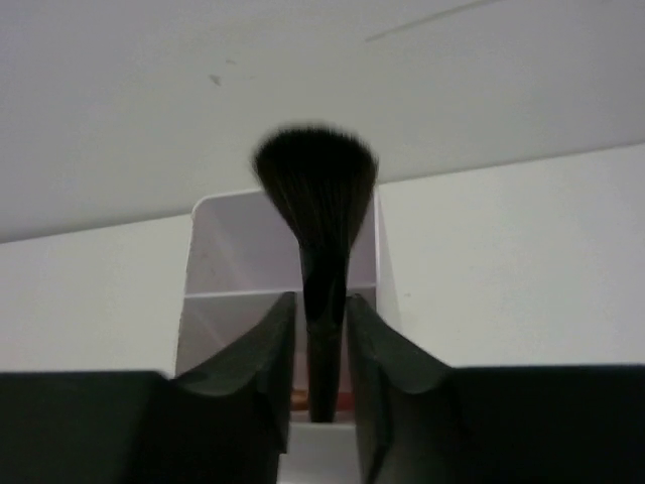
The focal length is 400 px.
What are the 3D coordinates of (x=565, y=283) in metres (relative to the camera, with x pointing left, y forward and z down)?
(-0.163, 0.271, 0.025)

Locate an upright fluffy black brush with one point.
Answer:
[315, 192]

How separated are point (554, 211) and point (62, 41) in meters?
0.43

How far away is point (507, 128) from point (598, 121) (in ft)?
0.25

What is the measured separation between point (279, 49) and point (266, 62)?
15mm

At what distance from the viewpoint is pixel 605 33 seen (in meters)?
0.29

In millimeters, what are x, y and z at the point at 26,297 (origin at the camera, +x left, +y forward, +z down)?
(317, 410, 53)

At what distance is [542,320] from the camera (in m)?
0.26

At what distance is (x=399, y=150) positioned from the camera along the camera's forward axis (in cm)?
37.6

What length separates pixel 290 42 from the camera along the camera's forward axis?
1.028 feet

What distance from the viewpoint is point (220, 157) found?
396 mm

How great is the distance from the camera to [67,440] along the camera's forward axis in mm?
31

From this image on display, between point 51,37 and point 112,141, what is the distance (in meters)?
0.10

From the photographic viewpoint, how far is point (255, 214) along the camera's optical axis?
20.9 centimetres

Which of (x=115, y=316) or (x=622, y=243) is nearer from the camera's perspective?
(x=622, y=243)

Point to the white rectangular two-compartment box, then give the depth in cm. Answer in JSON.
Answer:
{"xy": [234, 252], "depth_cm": 22.3}

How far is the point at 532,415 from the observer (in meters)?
0.03

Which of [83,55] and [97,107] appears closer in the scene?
[83,55]

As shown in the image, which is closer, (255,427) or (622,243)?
(255,427)
